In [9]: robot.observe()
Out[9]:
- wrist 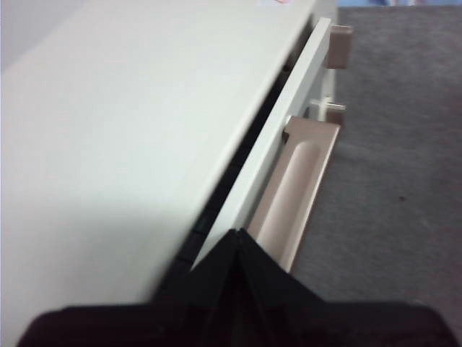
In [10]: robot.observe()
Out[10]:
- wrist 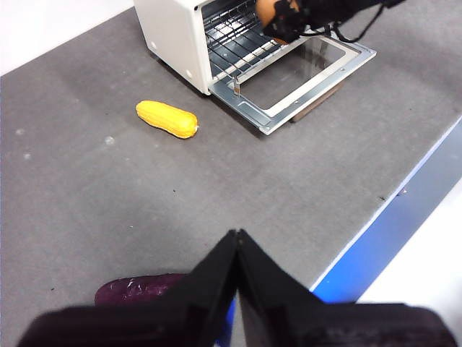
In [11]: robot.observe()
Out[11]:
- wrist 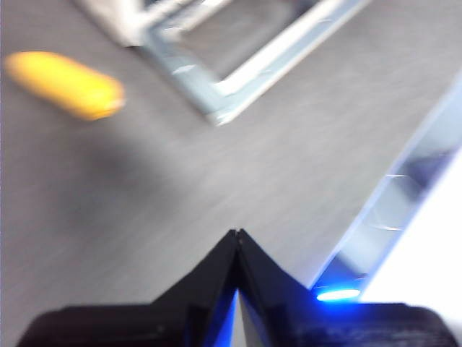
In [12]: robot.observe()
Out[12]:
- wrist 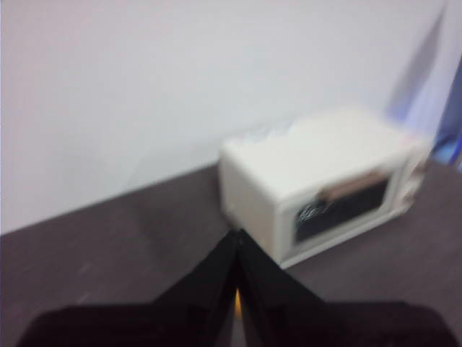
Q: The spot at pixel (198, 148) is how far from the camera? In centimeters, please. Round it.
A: 89
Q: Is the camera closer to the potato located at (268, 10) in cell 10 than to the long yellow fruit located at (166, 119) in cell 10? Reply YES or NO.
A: YES
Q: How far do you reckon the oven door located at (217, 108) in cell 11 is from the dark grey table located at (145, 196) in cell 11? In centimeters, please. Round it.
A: 13
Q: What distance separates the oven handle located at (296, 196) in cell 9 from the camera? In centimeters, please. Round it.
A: 14
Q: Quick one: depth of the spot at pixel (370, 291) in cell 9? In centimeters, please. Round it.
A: 29
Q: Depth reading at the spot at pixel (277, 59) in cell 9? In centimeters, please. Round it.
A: 18
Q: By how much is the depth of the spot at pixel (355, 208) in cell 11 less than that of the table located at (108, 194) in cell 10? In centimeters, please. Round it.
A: 12
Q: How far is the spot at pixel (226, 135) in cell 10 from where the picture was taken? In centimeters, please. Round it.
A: 59
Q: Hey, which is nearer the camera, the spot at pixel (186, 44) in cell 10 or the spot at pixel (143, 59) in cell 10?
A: spot at pixel (186, 44) in cell 10
